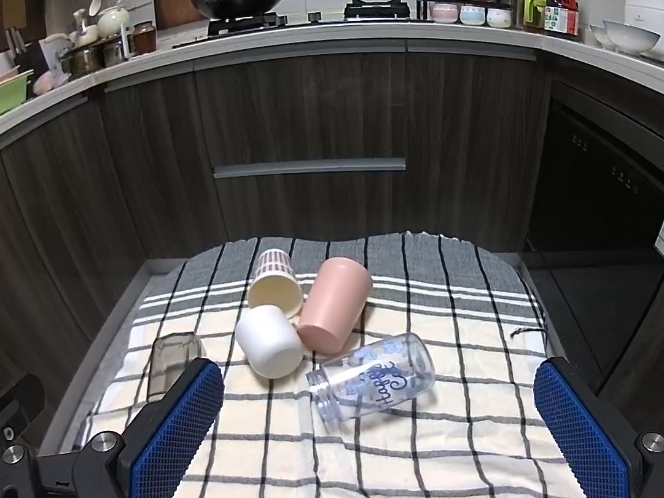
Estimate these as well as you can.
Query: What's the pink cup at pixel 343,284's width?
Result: 6.7 cm
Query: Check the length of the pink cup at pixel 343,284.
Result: 12.1 cm
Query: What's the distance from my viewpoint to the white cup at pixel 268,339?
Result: 39.3 cm
